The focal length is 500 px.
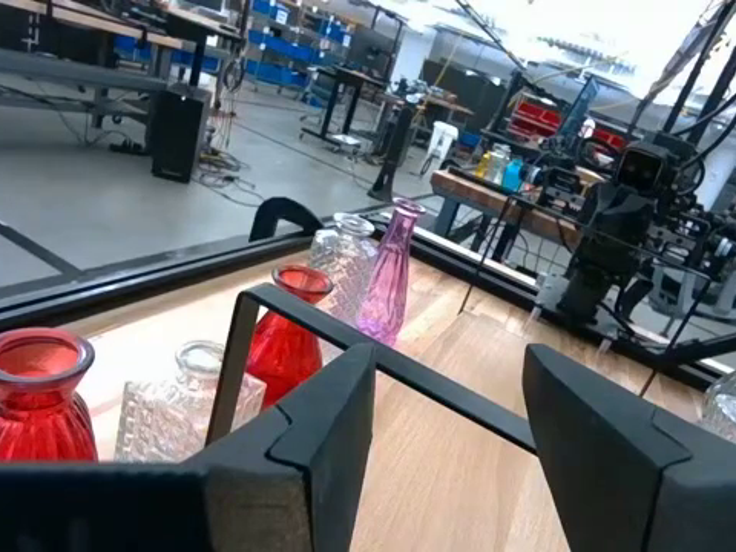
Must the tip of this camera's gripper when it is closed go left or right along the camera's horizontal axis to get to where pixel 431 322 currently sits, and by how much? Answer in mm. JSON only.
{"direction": "right", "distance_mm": 59}

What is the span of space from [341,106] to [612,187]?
172.62 inches

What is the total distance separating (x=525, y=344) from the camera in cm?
62.9

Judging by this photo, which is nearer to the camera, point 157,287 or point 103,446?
point 103,446

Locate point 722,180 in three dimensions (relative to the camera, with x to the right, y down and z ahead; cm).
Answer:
(286.3, -77.6, 374.3)

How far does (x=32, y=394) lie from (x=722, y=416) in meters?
0.57

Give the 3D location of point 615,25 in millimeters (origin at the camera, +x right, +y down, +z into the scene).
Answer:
(1410, -1428, 2700)

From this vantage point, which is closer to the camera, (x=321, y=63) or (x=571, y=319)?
(x=571, y=319)

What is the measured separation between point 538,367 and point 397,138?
394.4 cm

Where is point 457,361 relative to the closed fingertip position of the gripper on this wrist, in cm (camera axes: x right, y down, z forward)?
(7.9, 7.3, 42.6)

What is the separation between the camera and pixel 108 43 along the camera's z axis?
3.18 m

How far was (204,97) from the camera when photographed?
10.188ft

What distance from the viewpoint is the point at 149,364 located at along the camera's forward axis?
0.38 meters

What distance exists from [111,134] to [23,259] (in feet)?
6.53

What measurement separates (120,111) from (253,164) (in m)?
0.91

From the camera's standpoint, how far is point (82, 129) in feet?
11.64

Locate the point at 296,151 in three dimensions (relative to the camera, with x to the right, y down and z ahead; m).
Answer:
(-0.627, -1.122, 4.538)

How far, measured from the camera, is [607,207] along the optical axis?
52.2cm

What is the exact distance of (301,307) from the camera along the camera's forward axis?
0.18 m

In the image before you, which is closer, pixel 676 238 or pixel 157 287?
pixel 157 287

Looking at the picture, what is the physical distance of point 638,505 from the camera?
0.06 meters

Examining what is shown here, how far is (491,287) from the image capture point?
0.79 meters

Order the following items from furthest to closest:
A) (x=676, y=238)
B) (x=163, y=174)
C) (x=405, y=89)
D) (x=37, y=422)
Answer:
(x=405, y=89), (x=163, y=174), (x=676, y=238), (x=37, y=422)

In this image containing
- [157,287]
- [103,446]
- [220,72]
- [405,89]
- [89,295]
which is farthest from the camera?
[405,89]

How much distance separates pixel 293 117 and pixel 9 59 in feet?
7.91

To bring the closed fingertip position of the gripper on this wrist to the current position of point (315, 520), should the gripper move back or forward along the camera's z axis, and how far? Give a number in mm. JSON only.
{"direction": "back", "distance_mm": 50}

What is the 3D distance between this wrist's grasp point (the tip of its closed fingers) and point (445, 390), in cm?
6.1
